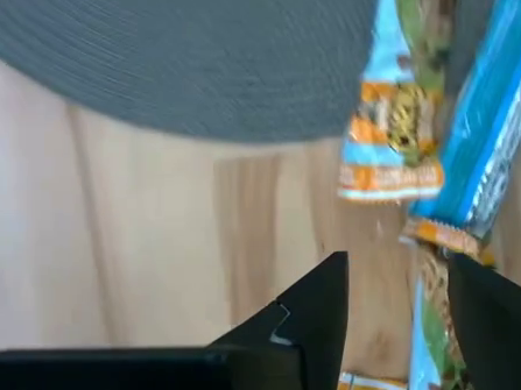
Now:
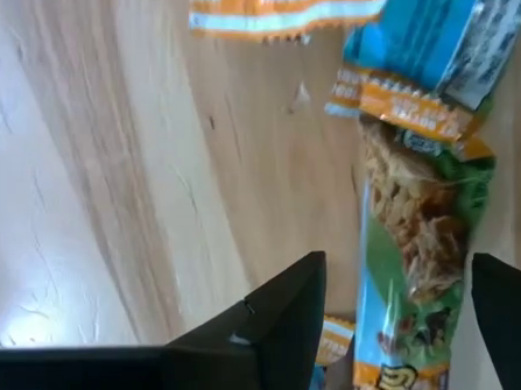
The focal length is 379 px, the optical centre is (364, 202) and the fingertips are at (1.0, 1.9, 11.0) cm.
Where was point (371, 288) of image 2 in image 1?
[424, 348]
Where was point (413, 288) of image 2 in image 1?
[452, 347]
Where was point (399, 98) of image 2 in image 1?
[441, 229]
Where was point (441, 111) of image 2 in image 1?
[465, 237]
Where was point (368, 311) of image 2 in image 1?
[421, 368]
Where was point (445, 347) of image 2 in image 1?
out of view
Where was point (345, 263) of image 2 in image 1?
[401, 338]
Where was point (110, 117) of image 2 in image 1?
[260, 238]
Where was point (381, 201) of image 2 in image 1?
[432, 289]
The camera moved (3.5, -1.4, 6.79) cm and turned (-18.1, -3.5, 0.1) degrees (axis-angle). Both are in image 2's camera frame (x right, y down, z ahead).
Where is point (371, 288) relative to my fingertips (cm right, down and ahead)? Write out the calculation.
Match in image 1: (424, 348)
Lens distortion: small
Without the rotation = (424, 348) rotated by (18.1, 3.5, -0.1) degrees = (444, 222)
Parallax in x = 444 - 371 = 73 px
Pixels from centre = 444 - 364 = 80 px
Depth = (focal length × move right - pixels from centre × move ahead) / parallax = (379 × 3.5 - 80 × 6.79) / 73 = (1326.5 - 543.2) / 73 = 783.3 / 73 = 10.7 cm
Right of the camera = (x - centre x) × depth / focal length = (371 - 364) × 10.7 / 379 = 0.2 cm
Down from the camera = (y - centre y) × depth / focal length = (288 - 202) × 10.7 / 379 = 2.4 cm
Offset = (right, down, depth) - fingertips = (0.2, 2.4, 10.7) - (1.0, 1.9, 11.0) = (-0.8, 0.5, -0.3) cm
Between the fingers? yes
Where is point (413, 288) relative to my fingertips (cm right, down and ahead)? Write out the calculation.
Match in image 1: (452, 347)
Lens distortion: small
Without the rotation = (452, 347) rotated by (18.1, 3.5, -0.1) degrees = (470, 222)
Parallax in y = 222 - 288 = -66 px
Pixels from centre = 222 - 202 = 20 px
Depth = (focal length × move down - pixels from centre × move ahead) / parallax = (379 × (-1.4) - 20 × 6.79) / (-66) = (-530.6 - 135.8) / (-66) = -666.4 / (-66) = 10.1 cm
Right of the camera = (x - centre x) × depth / focal length = (413 - 364) × 10.1 / 379 = 1.3 cm
Down from the camera = (y - centre y) × depth / focal length = (288 - 202) × 10.1 / 379 = 2.3 cm
Offset = (right, down, depth) - fingertips = (1.3, 2.3, 10.1) - (1.0, 1.9, 11.0) = (0.3, 0.4, -0.9) cm
Between the fingers? yes
